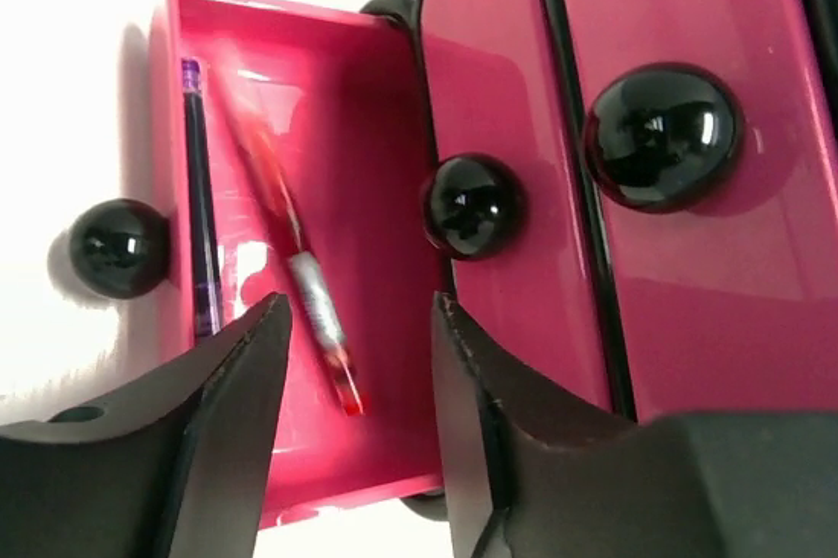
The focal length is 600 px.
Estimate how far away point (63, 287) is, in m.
0.189
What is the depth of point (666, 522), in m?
0.035
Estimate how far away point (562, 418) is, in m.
0.074
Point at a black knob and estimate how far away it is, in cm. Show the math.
Pixel: (118, 240)
Endpoints: (118, 198), (118, 298)
Span in the image = 298 − 198 = 100 px
True span ≈ 2.9 cm
Distance = focal length × true span / span in the image = 600 × 2.9 / 100 = 17.4 cm
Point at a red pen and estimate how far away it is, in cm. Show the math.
Pixel: (247, 122)
Endpoints: (219, 54), (358, 414)
Span in the image = √((358 − 219)² + (414 − 54)²) = 386 px
True span ≈ 14.2 cm
Distance = focal length × true span / span in the image = 600 × 14.2 / 386 = 22.1 cm
